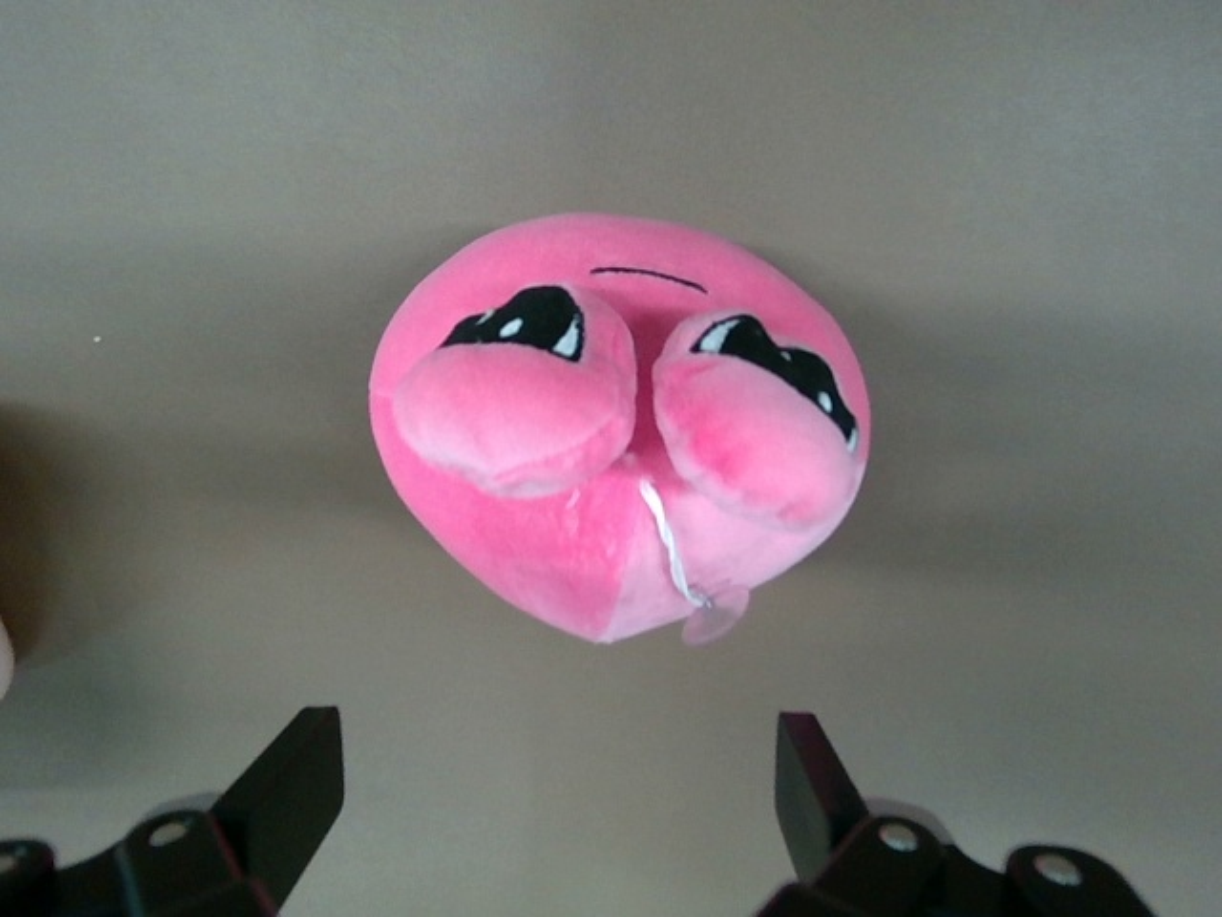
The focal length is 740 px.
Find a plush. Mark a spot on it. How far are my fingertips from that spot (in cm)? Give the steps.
Where the fingertips would meet: at (567, 730), depth ≈ 16.4 cm
Plush: at (621, 415), depth ≈ 16.5 cm
Forward = object depth - fingertip depth = 16.5 - 16.4 = 0.1 cm
Right of the fingertips ≈ 1.2 cm
Down from the fingertips ≈ -7.0 cm
Total distance = √(forward² + right² + down²) = √(0.1² + 1.2² + (-7.0)²) = 7.1 cm
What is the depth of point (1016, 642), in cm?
37.8
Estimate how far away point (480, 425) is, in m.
0.158
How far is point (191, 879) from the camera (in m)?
0.096
